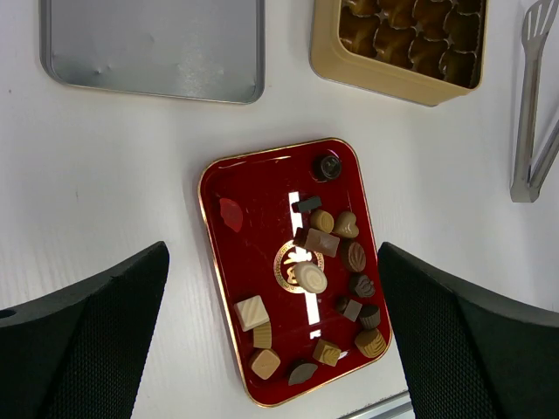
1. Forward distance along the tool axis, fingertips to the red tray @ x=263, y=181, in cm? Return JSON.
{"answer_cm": 15.7}
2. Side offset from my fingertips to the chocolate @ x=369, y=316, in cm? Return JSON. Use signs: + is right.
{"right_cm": 9.8}
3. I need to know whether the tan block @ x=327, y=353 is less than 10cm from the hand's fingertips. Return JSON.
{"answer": false}
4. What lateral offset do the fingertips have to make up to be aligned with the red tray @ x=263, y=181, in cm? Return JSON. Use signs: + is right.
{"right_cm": -1.2}
